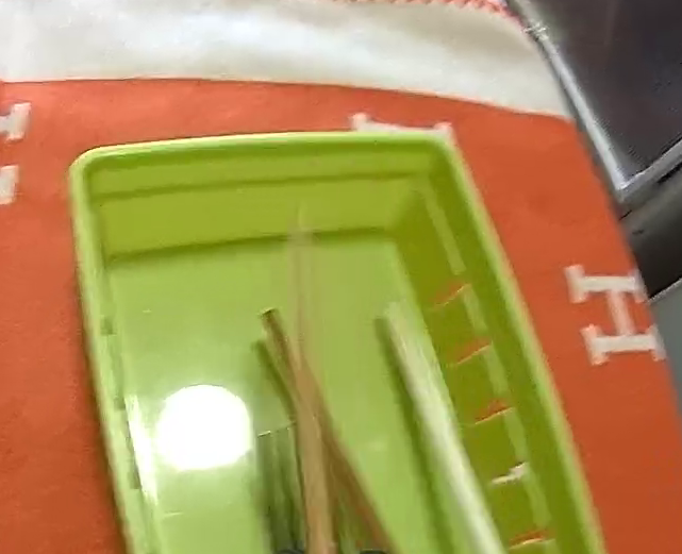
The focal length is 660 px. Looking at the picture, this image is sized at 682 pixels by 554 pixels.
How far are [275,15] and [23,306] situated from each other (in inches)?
6.90

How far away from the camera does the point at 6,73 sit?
231 millimetres

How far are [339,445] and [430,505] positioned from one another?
3.6 cm

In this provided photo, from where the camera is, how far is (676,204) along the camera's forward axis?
1.985ft

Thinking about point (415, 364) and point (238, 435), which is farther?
point (415, 364)

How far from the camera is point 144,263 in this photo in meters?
0.208

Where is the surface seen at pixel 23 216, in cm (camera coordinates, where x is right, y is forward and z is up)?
(-10.6, 20.6, 2.4)

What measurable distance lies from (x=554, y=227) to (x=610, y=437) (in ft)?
0.308

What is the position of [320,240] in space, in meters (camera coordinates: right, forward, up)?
(-0.007, 0.233, 0.013)

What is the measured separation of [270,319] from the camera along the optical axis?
0.690 feet

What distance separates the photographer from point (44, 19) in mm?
250

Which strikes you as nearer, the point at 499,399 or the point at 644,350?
the point at 499,399

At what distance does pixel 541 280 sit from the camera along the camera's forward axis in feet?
0.853

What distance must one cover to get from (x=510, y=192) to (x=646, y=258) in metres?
0.491

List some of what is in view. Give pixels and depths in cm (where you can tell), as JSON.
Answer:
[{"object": "brown chopstick", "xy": [317, 448]}, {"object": "green utensil tray", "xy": [133, 318], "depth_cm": 19.8}]

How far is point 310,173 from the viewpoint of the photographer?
0.676 feet

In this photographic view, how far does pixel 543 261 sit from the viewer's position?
10.44 inches
